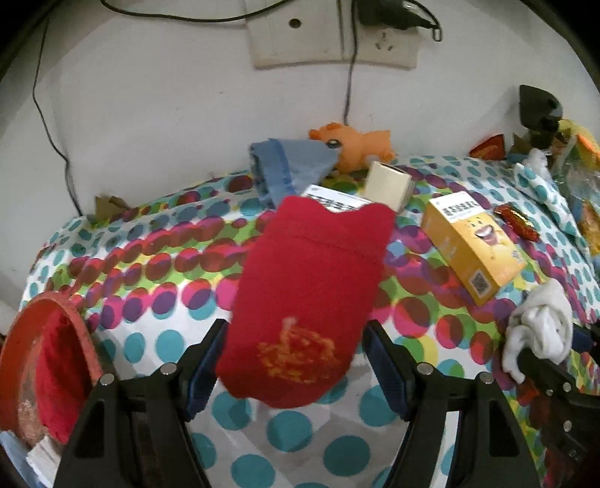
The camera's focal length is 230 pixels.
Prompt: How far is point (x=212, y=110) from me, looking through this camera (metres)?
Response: Its depth is about 0.184 metres.

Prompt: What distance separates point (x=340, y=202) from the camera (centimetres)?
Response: 15.4 centimetres.

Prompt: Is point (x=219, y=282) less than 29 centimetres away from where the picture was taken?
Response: Yes

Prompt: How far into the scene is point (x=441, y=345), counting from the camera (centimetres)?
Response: 11.6 centimetres.

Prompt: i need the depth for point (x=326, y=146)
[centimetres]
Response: Maybe 18.1 centimetres.

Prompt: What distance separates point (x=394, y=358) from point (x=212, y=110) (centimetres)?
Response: I'd say 24.5 centimetres.

